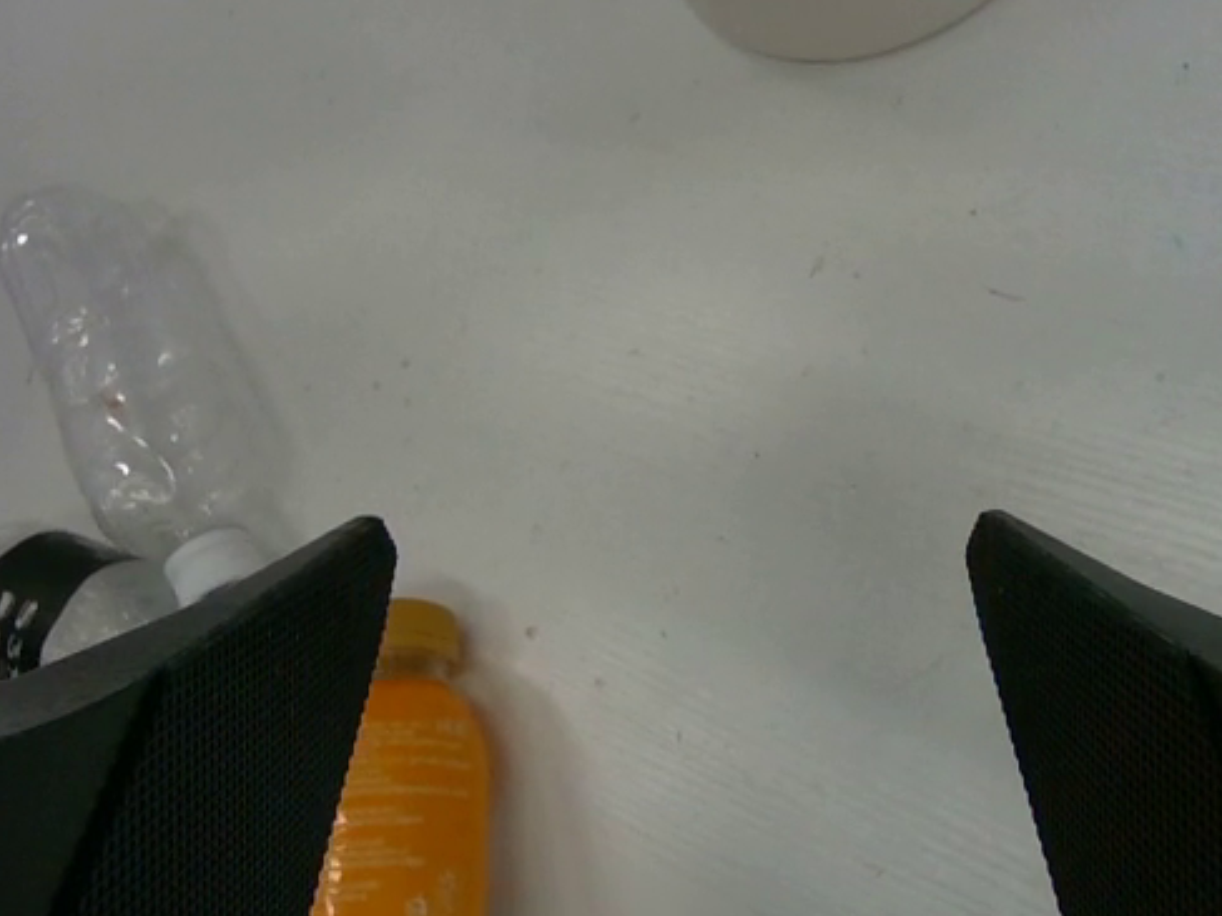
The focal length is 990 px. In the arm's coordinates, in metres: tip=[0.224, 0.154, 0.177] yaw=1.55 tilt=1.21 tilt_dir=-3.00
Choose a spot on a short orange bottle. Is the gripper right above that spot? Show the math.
Short orange bottle: pixel (400, 907)
Spot straight below the gripper: (906, 606)
Error right in the picture ≈ -0.133 m
Error up in the picture ≈ -0.083 m
Picture right, in the arm's axes = (cos(yaw), sin(yaw)) = (cos(1.55), sin(1.55)) = (0.021, 1.000)
Picture up, in the arm's axes = (-sin(yaw), cos(yaw)) = (-1.000, 0.021)
Move = error right × picture right + error up × picture up = -0.133 × (0.021, 1.000) + (-0.083) × (-1.000, 0.021) = (0.080, -0.135) m
Target = tip + move = (0.224, 0.154) + (0.080, -0.135) = (0.304, 0.019) m
Length of the move = √(0.080² + (-0.135)²) = 0.157 m
Lined up (within 0.02 m)? 0.157 ≥ 0.02, so no
